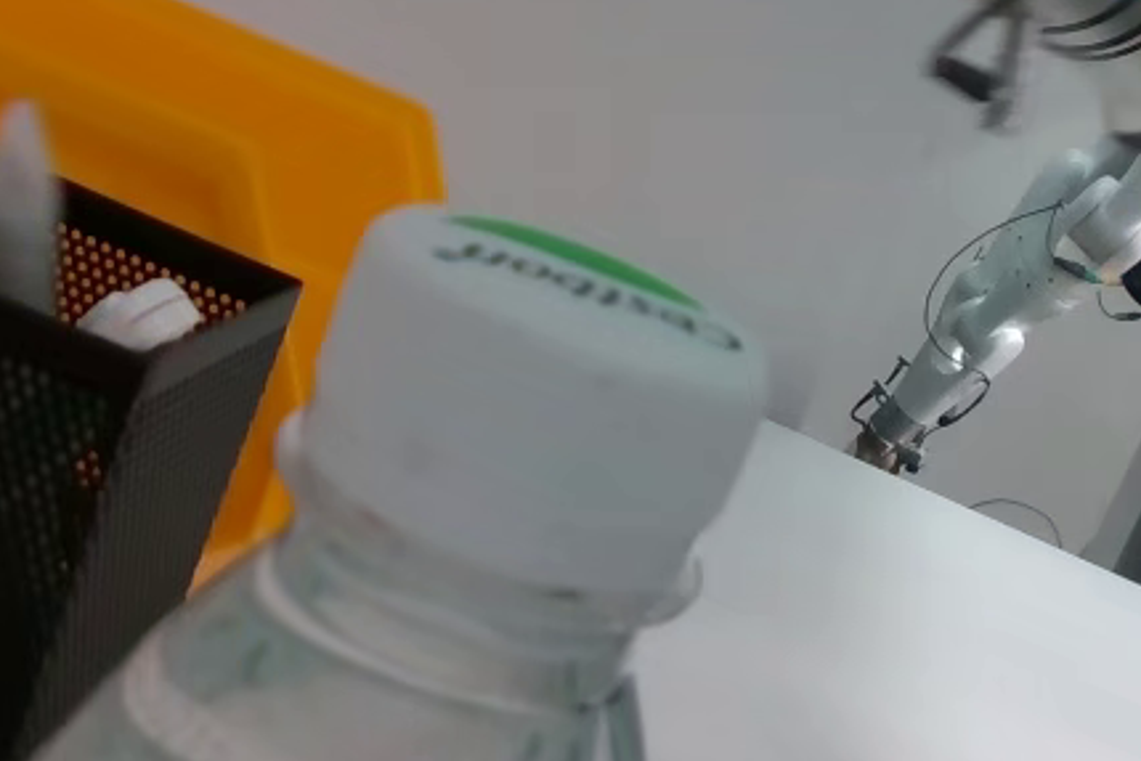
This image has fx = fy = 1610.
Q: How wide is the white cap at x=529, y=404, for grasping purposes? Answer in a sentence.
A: Side to side, the width of the white cap at x=529, y=404 is about 2.9 centimetres.
